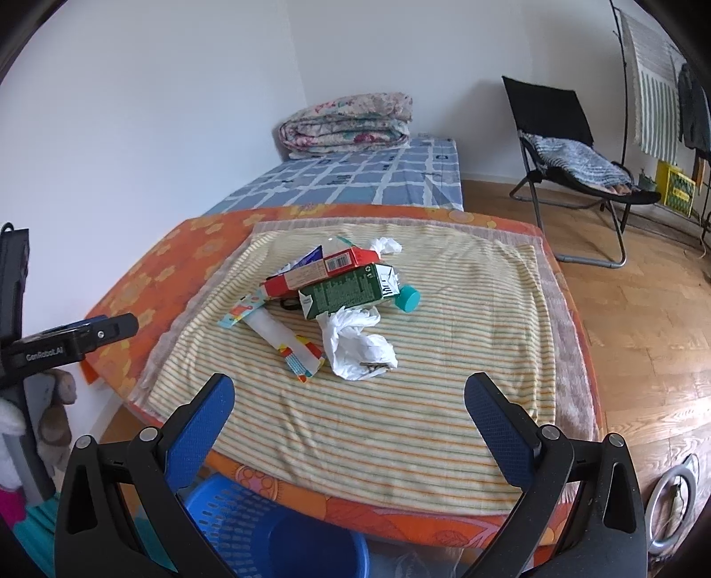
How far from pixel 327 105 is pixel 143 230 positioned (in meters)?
1.09

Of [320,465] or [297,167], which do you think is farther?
[297,167]

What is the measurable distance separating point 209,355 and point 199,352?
0.02 metres

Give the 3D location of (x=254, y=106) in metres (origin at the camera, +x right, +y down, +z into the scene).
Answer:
(-0.506, -0.998, 1.131)

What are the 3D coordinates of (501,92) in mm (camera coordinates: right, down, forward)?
(938, -1255, 1149)

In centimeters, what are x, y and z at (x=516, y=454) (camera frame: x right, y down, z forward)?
(5.1, 4.9, 6.2)

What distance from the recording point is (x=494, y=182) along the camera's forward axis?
5.044ft

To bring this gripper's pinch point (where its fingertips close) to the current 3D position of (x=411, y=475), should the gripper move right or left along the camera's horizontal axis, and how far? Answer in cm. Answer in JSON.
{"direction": "right", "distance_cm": 5.7}

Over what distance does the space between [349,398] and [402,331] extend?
111 millimetres

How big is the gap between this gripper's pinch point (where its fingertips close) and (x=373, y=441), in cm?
16.2

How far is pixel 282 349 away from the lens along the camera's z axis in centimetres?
33.0

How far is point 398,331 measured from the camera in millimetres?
344

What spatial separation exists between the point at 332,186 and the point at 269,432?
0.83 m

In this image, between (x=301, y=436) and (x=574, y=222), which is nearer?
(x=301, y=436)

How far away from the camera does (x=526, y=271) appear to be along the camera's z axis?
15.14 inches

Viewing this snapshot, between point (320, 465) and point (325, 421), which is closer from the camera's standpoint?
point (320, 465)

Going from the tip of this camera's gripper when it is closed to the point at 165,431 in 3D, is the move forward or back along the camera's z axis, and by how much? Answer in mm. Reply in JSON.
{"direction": "back", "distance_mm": 63}

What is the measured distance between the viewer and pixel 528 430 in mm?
64

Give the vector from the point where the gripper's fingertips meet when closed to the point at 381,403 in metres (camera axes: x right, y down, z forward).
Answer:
(0.032, 0.079, 0.145)

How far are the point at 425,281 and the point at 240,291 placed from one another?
31.3 cm

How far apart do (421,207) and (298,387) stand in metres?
0.52

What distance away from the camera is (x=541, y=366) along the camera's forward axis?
0.27m

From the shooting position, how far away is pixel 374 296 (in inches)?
11.30

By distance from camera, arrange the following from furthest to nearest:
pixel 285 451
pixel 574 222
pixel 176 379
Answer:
1. pixel 574 222
2. pixel 176 379
3. pixel 285 451

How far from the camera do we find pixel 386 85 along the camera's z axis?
1.38m

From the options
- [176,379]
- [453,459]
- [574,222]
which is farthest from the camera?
[574,222]

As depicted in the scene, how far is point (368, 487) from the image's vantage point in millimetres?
212
